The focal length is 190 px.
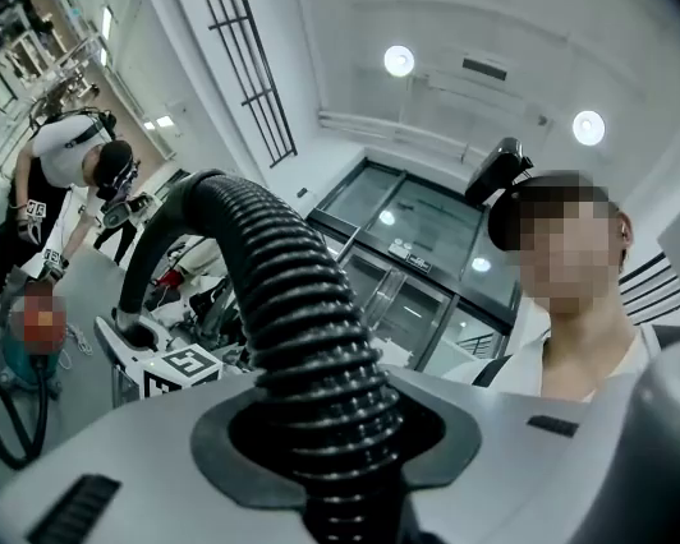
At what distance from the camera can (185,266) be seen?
2.233 meters

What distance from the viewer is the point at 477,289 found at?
2.579 m

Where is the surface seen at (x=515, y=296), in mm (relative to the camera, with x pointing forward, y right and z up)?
(2377, 2694, -384)

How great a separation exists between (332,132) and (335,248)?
3.070m

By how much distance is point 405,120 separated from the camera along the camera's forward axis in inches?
128.05

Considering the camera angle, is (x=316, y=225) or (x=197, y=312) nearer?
(x=197, y=312)

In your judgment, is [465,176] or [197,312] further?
[465,176]

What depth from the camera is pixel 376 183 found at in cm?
375.0

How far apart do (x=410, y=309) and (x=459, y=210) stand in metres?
2.208

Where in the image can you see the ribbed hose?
(313, 369)

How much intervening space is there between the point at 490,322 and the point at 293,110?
16.604 ft

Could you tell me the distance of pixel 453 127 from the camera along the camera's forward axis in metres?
2.831

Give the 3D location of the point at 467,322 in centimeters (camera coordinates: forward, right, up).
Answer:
(234.9, 174.4, -69.4)

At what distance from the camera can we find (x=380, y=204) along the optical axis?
10.754 feet

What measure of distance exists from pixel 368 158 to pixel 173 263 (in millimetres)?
4216

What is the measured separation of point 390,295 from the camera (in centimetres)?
258.6

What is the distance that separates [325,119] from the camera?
12.578ft
